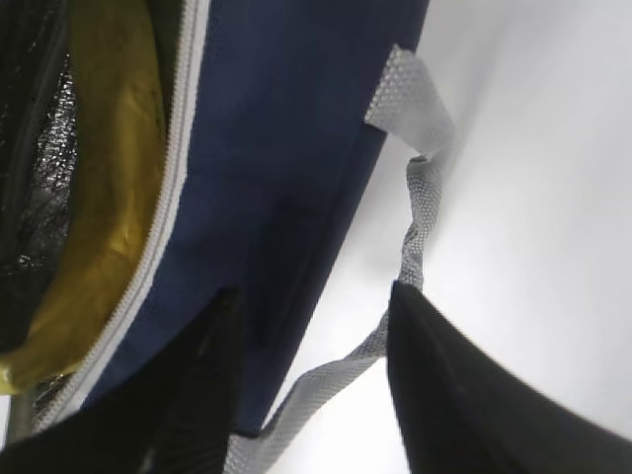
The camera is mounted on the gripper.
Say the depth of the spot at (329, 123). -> 12.8 cm.
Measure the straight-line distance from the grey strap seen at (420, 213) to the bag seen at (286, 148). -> 17.5 cm.
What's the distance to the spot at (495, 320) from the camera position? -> 28.7 cm.
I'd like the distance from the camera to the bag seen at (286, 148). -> 13.1 cm.
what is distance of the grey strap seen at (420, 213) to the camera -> 29.1 cm.
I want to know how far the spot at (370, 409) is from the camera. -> 30.5 cm.
